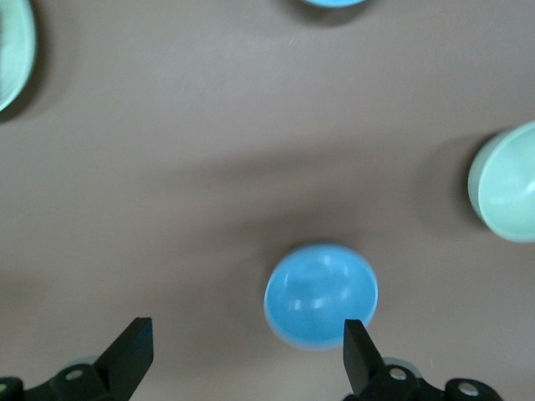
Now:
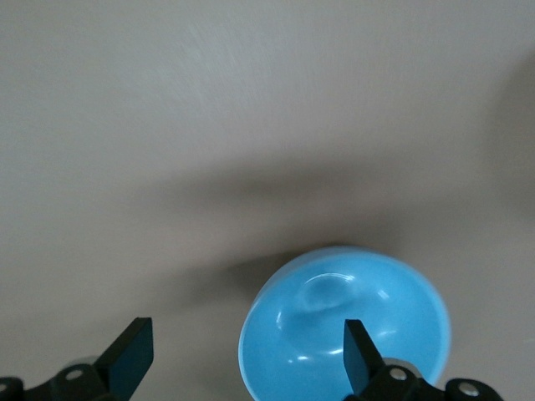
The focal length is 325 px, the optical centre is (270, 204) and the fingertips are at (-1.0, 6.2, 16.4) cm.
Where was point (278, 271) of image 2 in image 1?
[285, 258]
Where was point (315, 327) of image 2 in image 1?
[307, 288]
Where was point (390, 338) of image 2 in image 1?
[348, 298]
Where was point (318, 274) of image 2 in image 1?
[310, 261]
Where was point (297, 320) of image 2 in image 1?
[297, 284]
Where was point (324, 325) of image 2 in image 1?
[312, 286]
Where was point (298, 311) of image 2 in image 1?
[297, 279]
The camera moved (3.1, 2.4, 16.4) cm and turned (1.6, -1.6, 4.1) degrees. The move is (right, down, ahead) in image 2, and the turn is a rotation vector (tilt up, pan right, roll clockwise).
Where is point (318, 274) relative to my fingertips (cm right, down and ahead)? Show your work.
In image 1: (310, 261)
Lens distortion: small, but there's too little parallax to triangulate reliably
Depth ≈ 24.4 cm
Right of the camera = (x − centre x) × depth ÷ focal length = (318 − 270) × 24.4 ÷ 325 = 3.6 cm
Down from the camera = (y − centre y) × depth ÷ focal length = (274 − 204) × 24.4 ÷ 325 = 5.3 cm
Offset = (right, down, depth) − fingertips = (3.6, 5.3, 24.4) − (-1.0, 6.2, 16.4) = (4.6, -0.9, 8.0) cm
Is that point where the fingertips would close? no
